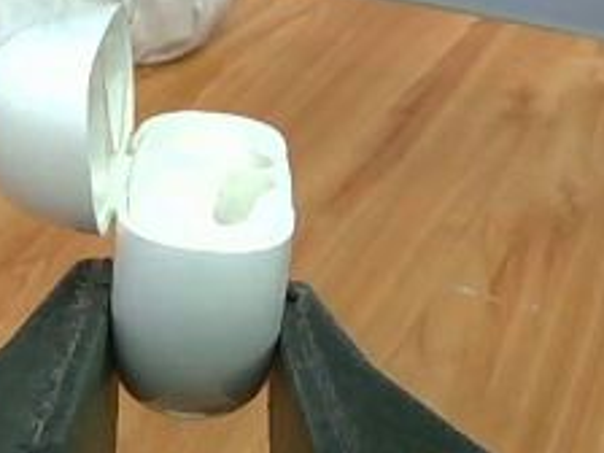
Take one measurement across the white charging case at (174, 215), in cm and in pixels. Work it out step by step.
Real size ≈ 4.8 cm
Endpoints: (49, 22), (269, 361)
Apparent size = √((269 - 49)² + (361 - 22)²) = 404 px
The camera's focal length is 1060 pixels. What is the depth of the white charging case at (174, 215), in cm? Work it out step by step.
Distance = focal length · real size / apparent size = 1060 · 4.8 / 404 = 12.6 cm
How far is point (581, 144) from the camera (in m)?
0.579
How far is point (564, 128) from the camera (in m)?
0.597
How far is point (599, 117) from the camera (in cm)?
60.5
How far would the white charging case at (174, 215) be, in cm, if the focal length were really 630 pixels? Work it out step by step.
Distance = focal length · real size / apparent size = 630 · 4.8 / 404 = 7.5 cm
